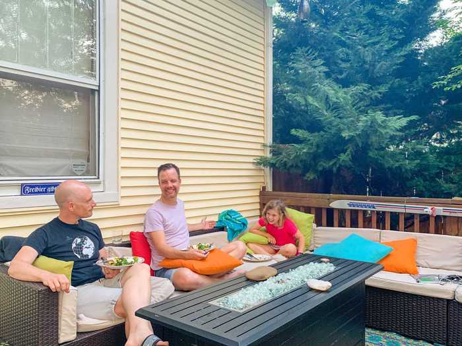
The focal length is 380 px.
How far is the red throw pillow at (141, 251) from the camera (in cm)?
319.5
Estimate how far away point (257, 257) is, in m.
3.70
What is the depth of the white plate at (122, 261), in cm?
243.8
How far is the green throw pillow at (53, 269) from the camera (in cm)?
220.1
